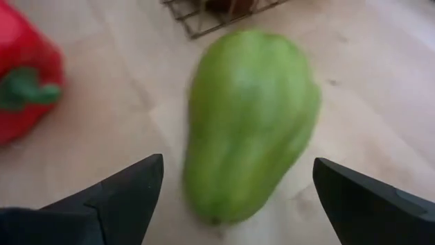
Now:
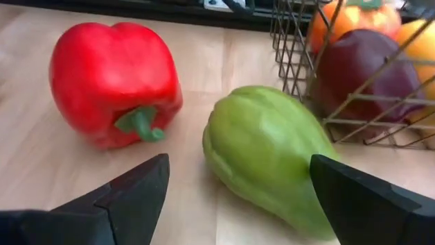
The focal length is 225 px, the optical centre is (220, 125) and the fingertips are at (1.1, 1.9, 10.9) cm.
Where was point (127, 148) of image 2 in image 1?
[36, 129]
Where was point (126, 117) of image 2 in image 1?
[2, 91]
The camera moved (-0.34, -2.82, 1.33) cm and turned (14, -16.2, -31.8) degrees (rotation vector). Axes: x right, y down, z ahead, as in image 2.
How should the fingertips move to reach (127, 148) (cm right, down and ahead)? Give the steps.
In image 1: (36, 129)
Lens distortion: small
Corrected for the turn = (36, 129) rotated by (-14, 16.2, 31.8) degrees = (130, 111)
Disparity in y = 111 - 148 = -37 px
Pixels from centre = 111 - 125 = -14 px
Depth = (focal length * move down - pixels from centre * move ahead) / disparity = (225 * (-2.82) - (-14) * 1.33) / (-37) = (-634.5 - (-18.62)) / (-37) = -615.88 / (-37) = 16.6 cm
Right of the camera = (x - centre x) * depth / focal length = (127 - 220) * 16.6 / 225 = -6.9 cm
Down from the camera = (y - centre y) * depth / focal length = (148 - 125) * 16.6 / 225 = 1.7 cm
From the fingertips = (right, down, depth) - fingertips = (-6.9, 1.7, 16.6) - (1.1, 1.9, 10.9) = (-8.0, -0.2, 5.7) cm
Between the fingers? no
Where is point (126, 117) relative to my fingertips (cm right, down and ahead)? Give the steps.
In image 1: (2, 91)
Lens distortion: small
Corrected for the turn = (2, 91) rotated by (-14, 16.2, 31.8) degrees = (130, 74)
Disparity in y = 74 - 117 = -43 px
Pixels from centre = 74 - 125 = -51 px
Depth = (focal length * move down - pixels from centre * move ahead) / disparity = (225 * (-2.82) - (-51) * 1.33) / (-43) = (-634.5 - (-67.83)) / (-43) = -566.67 / (-43) = 13.2 cm
Right of the camera = (x - centre x) * depth / focal length = (126 - 220) * 13.2 / 225 = -5.5 cm
Down from the camera = (y - centre y) * depth / focal length = (117 - 125) * 13.2 / 225 = -0.5 cm
From the fingertips = (right, down, depth) - fingertips = (-5.5, -0.5, 13.2) - (1.1, 1.9, 10.9) = (-6.6, -2.4, 2.3) cm
Between the fingers? no
